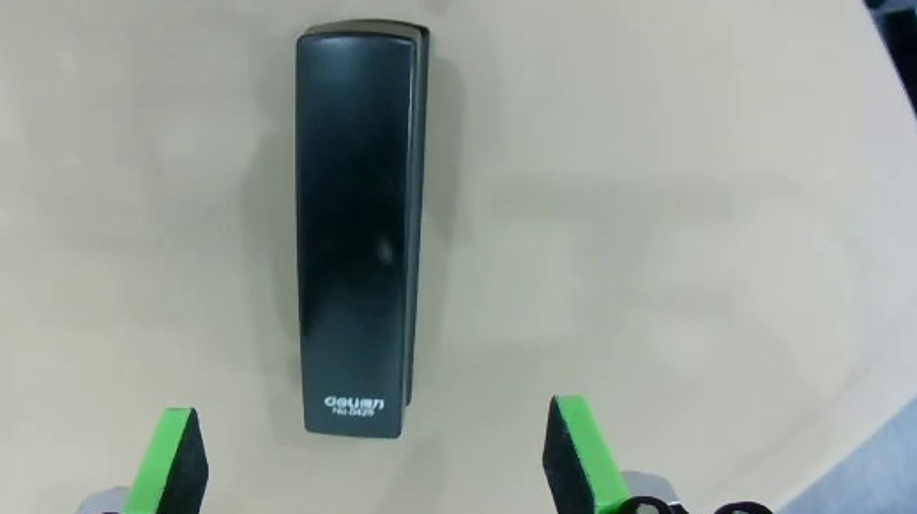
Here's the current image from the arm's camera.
Q: To grasp the stapler at pixel (361, 249), what opening width is needed (mm)? No need to be exact. Format: JSON
A: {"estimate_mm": 29}
Q: The counter at pixel (11, 152) vs the stapler at pixel (361, 249), which is nearer the lens? Format: JSON
A: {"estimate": "stapler"}
Q: Estimate the distance that separates the stapler at pixel (361, 249) and the counter at pixel (11, 152). Report lengths in mm. No need to be exact. Format: JSON
A: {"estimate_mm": 141}
